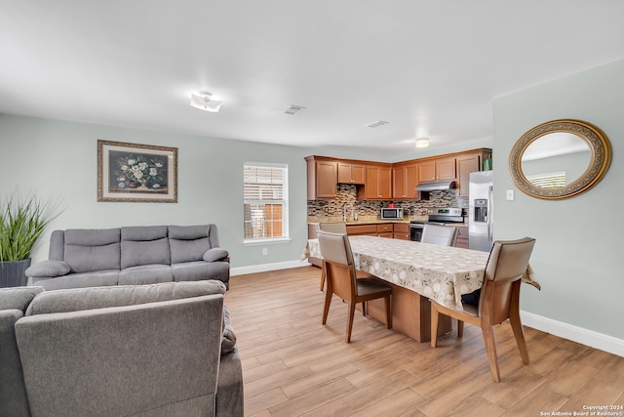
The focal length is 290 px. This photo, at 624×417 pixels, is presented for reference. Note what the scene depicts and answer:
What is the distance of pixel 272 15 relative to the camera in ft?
5.64

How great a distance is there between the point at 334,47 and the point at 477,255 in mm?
2023

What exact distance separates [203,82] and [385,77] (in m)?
1.64

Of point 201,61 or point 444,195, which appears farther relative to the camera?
point 444,195

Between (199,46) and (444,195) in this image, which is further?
(444,195)

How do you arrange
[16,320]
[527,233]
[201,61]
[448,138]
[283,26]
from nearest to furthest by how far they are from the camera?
[16,320] < [283,26] < [201,61] < [527,233] < [448,138]

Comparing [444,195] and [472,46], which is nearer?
[472,46]

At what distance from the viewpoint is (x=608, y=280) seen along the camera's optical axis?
231 cm

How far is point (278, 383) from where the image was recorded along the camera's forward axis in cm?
194

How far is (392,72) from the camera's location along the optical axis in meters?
2.47

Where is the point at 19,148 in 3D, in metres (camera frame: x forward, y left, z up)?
(3.55, 3.60, 0.73)

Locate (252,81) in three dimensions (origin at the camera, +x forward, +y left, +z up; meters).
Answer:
(2.62, 0.55, 1.15)

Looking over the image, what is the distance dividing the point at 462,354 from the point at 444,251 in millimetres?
847

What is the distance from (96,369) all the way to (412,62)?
2678 millimetres

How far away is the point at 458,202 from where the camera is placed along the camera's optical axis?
5422 millimetres

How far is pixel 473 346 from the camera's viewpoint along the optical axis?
238 cm

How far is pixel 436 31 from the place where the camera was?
190 cm

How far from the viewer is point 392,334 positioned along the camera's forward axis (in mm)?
2643

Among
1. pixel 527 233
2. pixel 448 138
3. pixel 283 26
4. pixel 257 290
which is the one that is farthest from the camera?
pixel 448 138

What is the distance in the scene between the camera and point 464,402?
67.6 inches

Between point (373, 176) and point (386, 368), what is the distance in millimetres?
4518

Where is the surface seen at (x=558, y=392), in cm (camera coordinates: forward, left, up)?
(181, -154, -115)

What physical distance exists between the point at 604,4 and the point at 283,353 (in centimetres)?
308
